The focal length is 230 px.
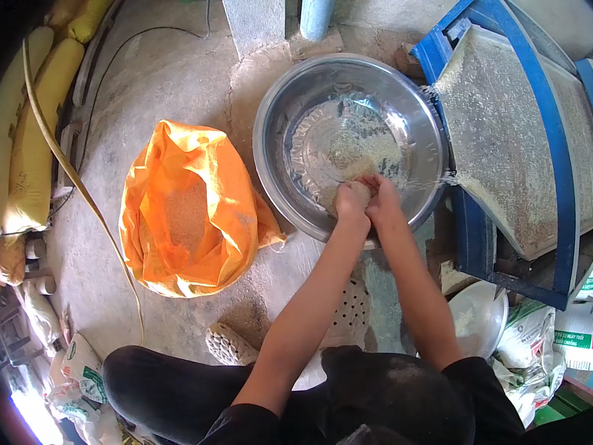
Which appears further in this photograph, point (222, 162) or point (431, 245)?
point (431, 245)

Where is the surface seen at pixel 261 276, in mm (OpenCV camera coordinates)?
(-93, 143, 586)

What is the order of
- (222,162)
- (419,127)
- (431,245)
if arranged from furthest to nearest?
(431,245), (419,127), (222,162)

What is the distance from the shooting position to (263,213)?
0.529 m

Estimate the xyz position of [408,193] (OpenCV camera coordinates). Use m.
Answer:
(0.262, -0.071, 0.489)

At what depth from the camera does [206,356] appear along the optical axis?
600 mm

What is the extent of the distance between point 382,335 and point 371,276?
0.645ft

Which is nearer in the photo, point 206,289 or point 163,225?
point 206,289

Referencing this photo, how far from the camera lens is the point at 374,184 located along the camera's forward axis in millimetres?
488

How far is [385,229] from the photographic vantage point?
15.15 inches

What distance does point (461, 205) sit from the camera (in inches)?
16.49

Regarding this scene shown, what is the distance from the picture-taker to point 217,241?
547 millimetres

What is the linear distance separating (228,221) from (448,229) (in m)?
0.575

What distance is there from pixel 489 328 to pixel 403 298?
56.7 cm

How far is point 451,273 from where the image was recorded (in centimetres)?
47.6

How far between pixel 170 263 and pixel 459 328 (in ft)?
3.075

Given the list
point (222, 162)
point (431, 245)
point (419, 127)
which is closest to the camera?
point (222, 162)

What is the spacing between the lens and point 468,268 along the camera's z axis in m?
0.410

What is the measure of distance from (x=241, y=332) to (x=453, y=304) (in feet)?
2.242

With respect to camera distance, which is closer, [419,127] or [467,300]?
[419,127]

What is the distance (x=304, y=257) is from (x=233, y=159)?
0.289 metres

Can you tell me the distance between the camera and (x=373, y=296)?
21.97 inches

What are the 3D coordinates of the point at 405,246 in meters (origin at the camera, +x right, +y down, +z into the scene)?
(0.189, 0.041, 0.364)
